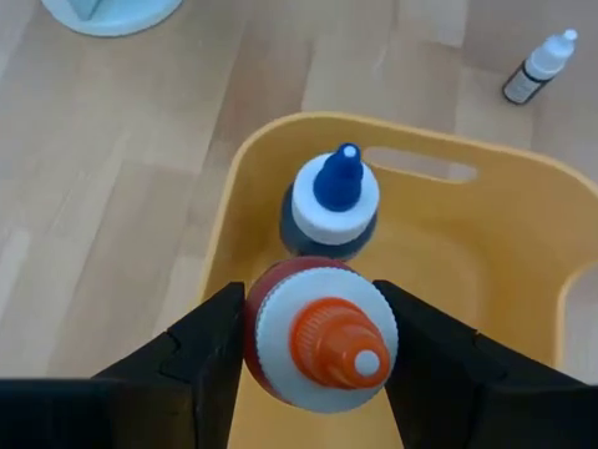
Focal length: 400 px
For this photo, is the spot at pixel (370,377) or the spot at pixel (395,165) closer to the camera?
The spot at pixel (370,377).
How far does the spot at pixel (408,276) sit from the spot at pixel (370,377)?
Roughly 6.2 inches.
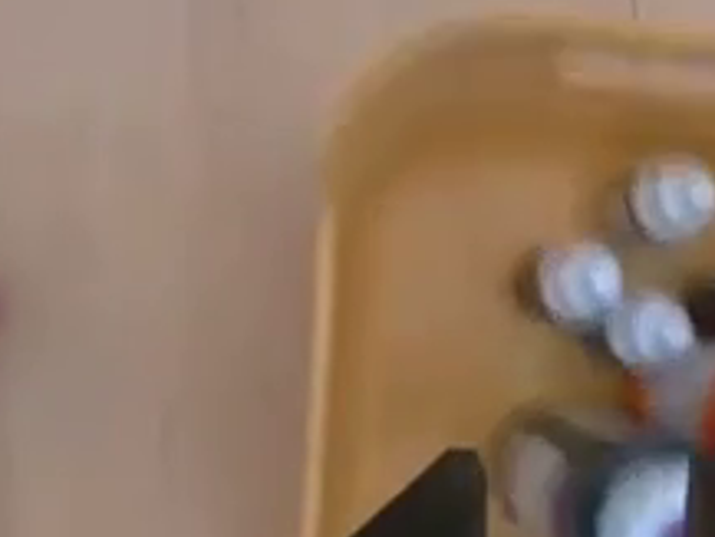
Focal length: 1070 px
For this photo, is the spot at pixel (186,317) or the spot at pixel (710,60) closer to the camera?
The spot at pixel (710,60).
How far does the spot at pixel (710,60) sit from the spot at pixel (397,304)?
Roughly 3.9 inches.
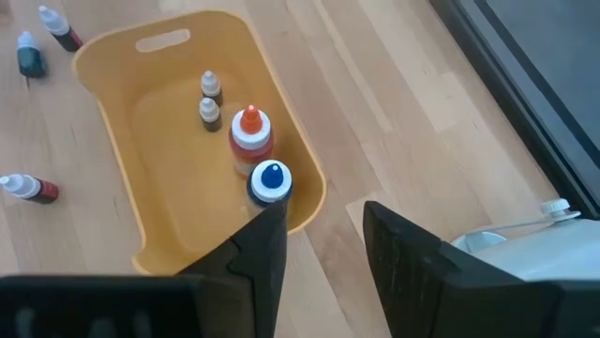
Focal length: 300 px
For this photo, is the spot at pixel (423,48) or the spot at pixel (586,263) closer to the camera?
The spot at pixel (586,263).
How far does the spot at pixel (337,247) sit from the spot at pixel (44,15)?
Roughly 13.7 inches.
